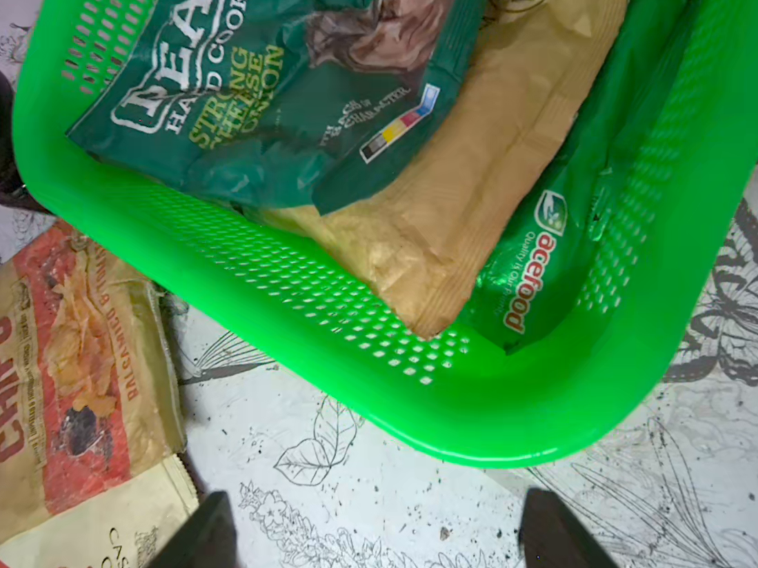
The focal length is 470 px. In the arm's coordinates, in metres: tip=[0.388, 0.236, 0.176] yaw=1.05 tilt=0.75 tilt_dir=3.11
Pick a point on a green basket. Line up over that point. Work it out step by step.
Green basket: at (482, 437)
Where the gripper would land: (464, 454)
Error right in the picture ≈ 0.005 m
Error up in the picture ≈ 0.005 m
Picture right, in the arm's axes = (cos(yaw), sin(yaw)) = (cos(1.05), sin(1.05)) = (0.498, 0.867)
Picture up, in the arm's axes = (-sin(yaw), cos(yaw)) = (-0.867, 0.498)
Move = error right × picture right + error up × picture up = 0.005 × (0.498, 0.867) + 0.005 × (-0.867, 0.498) = (-0.002, 0.007) m
Target = tip + move = (0.388, 0.236) + (-0.002, 0.007) = (0.386, 0.243) m
Length of the move = √((-0.002)² + 0.007²) = 0.007 m
Already lined up (within 0.02 m)? 0.007 < 0.02, so yes
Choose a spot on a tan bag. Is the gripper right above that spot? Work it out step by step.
Tan bag: at (482, 173)
Where the gripper would land: (464, 454)
Error right in the picture ≈ 0.001 m
Error up in the picture ≈ 0.103 m
Picture right, in the arm's axes = (cos(yaw), sin(yaw)) = (cos(1.05), sin(1.05)) = (0.498, 0.867)
Picture up, in the arm's axes = (-sin(yaw), cos(yaw)) = (-0.867, 0.498)
Move = error right × picture right + error up × picture up = 0.001 × (0.498, 0.867) + 0.103 × (-0.867, 0.498) = (-0.089, 0.052) m
Target = tip + move = (0.388, 0.236) + (-0.089, 0.052) = (0.299, 0.288) m
Length of the move = √((-0.089)² + 0.052²) = 0.103 m
Lined up (within 0.02 m)? 0.103 ≥ 0.02, so no
